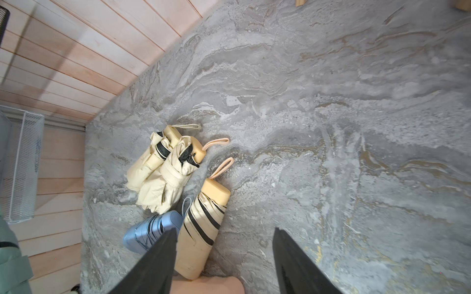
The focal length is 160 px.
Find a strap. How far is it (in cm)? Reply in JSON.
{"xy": [223, 141], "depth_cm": 32.0}
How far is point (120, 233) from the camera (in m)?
0.475
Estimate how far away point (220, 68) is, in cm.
35.0
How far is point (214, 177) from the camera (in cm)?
30.8
